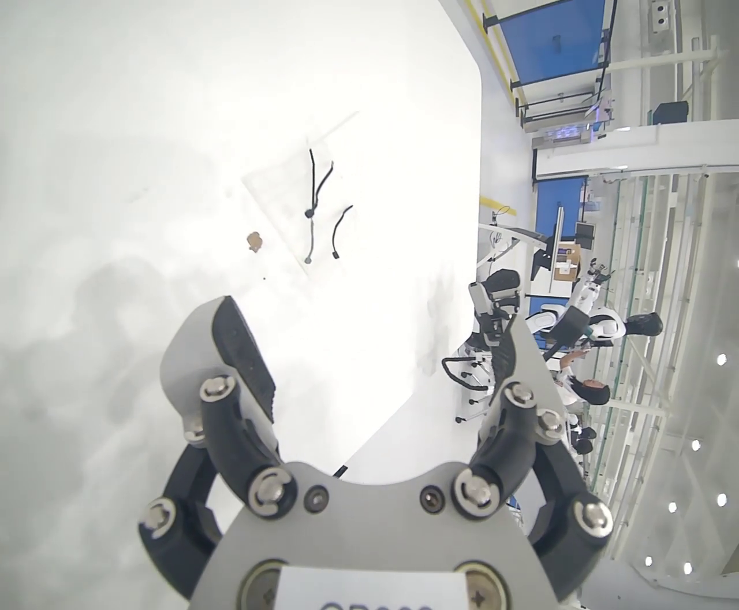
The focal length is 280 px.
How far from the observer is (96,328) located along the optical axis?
127mm

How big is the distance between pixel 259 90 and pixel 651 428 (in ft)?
20.900

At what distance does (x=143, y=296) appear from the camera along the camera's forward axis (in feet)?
0.470

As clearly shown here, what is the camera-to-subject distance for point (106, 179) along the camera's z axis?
125mm

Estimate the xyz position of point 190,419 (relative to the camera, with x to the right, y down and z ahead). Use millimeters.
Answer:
(-57, 35, 83)

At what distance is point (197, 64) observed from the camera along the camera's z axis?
0.150 m

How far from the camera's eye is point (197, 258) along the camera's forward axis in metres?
0.164

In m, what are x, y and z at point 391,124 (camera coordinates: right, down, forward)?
(0.019, -0.213, 0.319)

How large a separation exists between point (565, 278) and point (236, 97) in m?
2.547

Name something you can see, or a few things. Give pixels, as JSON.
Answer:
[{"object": "thin black zip tie", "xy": [314, 179]}, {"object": "clear glossy sheet", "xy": [270, 172]}]

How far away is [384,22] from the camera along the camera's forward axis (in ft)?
0.941

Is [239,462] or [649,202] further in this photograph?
[649,202]

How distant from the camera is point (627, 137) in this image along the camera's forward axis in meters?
3.465

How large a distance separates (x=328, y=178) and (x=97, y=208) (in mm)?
169

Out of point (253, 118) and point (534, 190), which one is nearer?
point (253, 118)

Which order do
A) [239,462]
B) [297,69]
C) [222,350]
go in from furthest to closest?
[297,69], [222,350], [239,462]

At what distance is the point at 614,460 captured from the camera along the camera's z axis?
4.388 m

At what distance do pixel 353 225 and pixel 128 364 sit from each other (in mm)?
212
